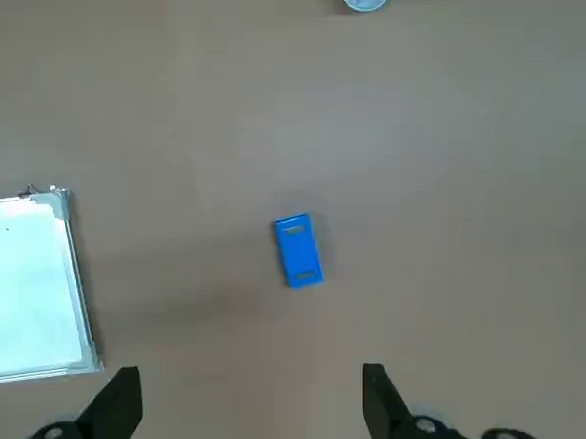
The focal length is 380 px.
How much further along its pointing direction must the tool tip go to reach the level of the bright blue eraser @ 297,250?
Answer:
approx. 419 mm
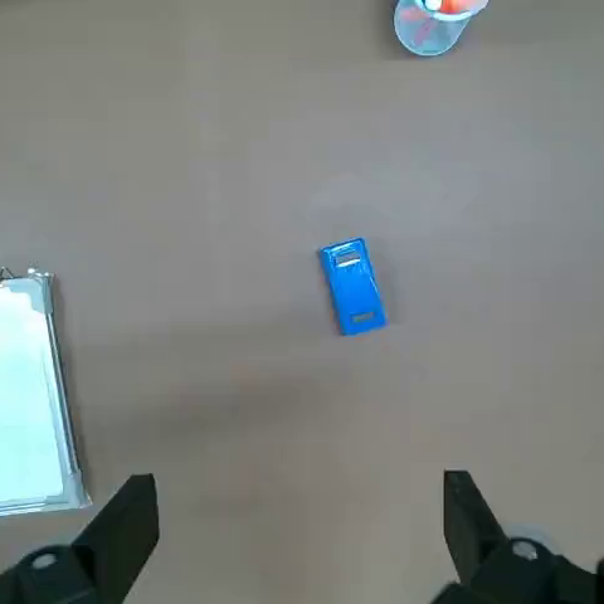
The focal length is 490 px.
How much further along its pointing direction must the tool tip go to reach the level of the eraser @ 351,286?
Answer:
approx. 418 mm
